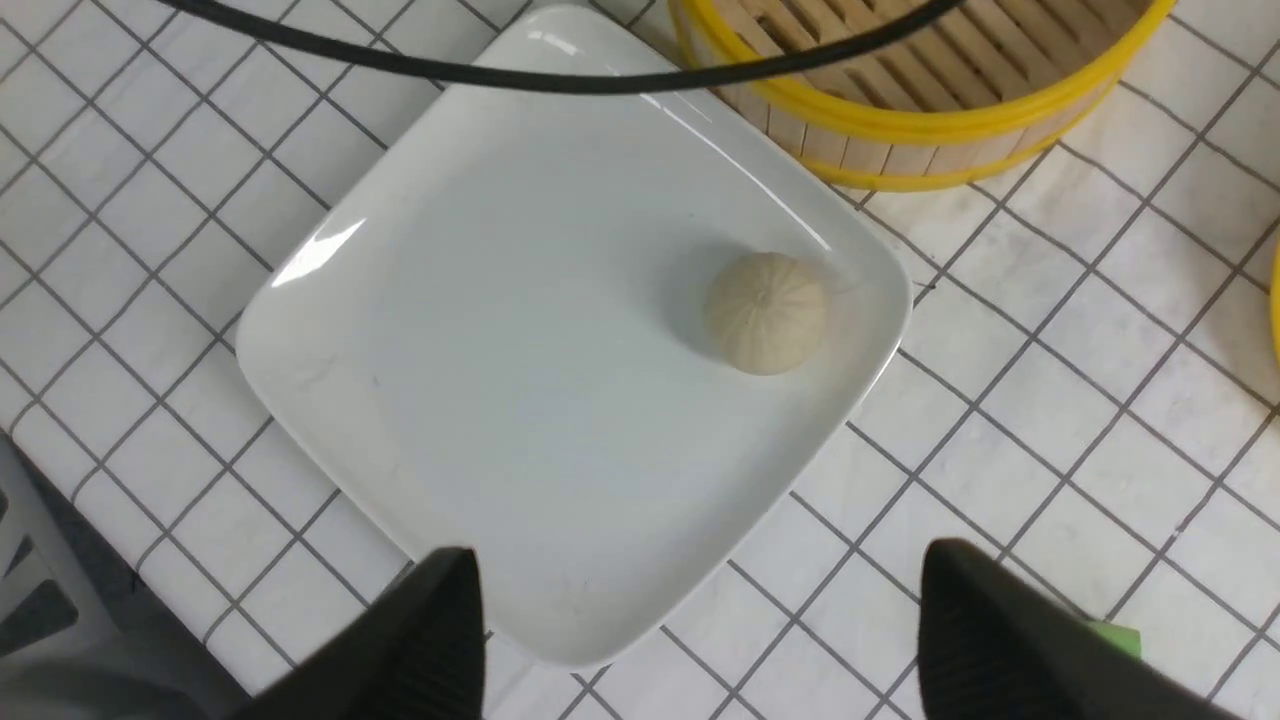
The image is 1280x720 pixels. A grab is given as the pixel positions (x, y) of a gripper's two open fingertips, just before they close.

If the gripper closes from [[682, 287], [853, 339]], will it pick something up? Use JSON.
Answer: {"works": true}

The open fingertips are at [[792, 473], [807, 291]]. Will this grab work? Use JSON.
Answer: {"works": false, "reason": "finger_hits_object"}

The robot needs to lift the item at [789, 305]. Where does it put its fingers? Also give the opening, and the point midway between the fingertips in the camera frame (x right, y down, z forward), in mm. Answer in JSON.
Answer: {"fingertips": [[680, 313], [849, 324]], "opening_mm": 73, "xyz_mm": [54, -21, 393]}

